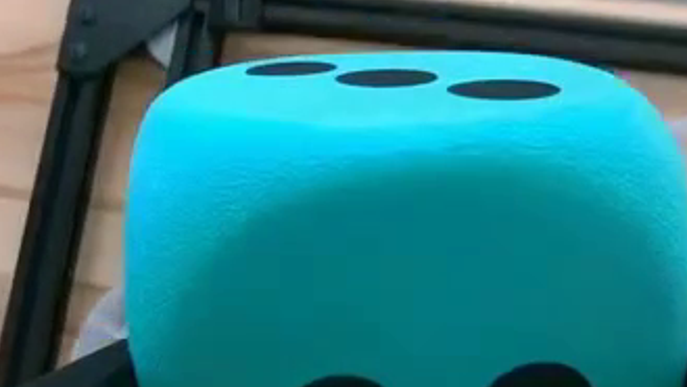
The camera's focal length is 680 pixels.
Camera-to-point 422,88 range, in cm? Answer: Looks like 9.6 cm.
What depth does the camera see point 596,95 at, in cm? Answer: I'd estimate 8.6 cm.
How far into the scene is point 314,331, counting from the camera, in cm? Answer: It's 8.2 cm away.
Point 115,249 closer than point 383,149? (Y/N) Answer: N
